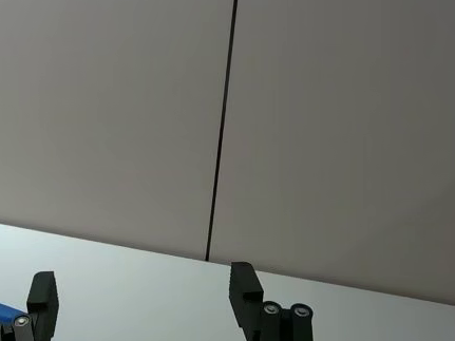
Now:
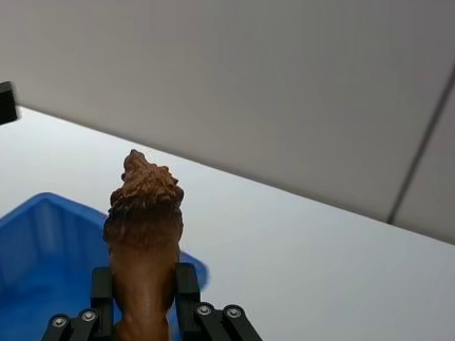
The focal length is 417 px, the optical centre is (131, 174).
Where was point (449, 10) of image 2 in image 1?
[205, 95]
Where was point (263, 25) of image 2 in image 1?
[81, 111]
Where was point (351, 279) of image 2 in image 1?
[175, 312]
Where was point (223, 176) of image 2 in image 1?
[69, 242]
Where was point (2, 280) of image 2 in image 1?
out of view
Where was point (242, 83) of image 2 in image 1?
[73, 159]
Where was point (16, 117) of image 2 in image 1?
out of view
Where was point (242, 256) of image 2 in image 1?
[85, 309]
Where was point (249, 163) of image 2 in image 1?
[91, 227]
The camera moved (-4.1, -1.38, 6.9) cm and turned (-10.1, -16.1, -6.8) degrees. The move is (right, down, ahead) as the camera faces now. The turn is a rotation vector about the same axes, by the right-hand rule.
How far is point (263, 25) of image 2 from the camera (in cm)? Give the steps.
Match in image 1: (81, 111)
Lens distortion: small
Corrected for the turn = (81, 111) rotated by (10.1, 16.1, 6.8) degrees = (212, 33)
Shift in x = 212 - 263 = -51 px
Pixels from centre = 212 - 131 = 81 px
Depth = (focal length * move right - pixels from centre * move ahead) / shift = (417 * (-4.1) - 81 * 6.9) / (-51) = (-1709.7 - 558.9) / (-51) = -2268.6 / (-51) = 44.5 cm
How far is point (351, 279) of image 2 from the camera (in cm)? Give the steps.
Match in image 1: (175, 312)
Lens distortion: small
Corrected for the turn = (175, 312) rotated by (10.1, 16.1, 6.8) degrees = (282, 252)
Shift in x = 282 - 351 = -69 px
Pixels from centre = 282 - 131 = 151 px
Depth = (focal length * move right - pixels from centre * move ahead) / shift = (417 * (-4.1) - 151 * 6.9) / (-69) = (-1709.7 - 1041.9) / (-69) = -2751.6 / (-69) = 39.9 cm
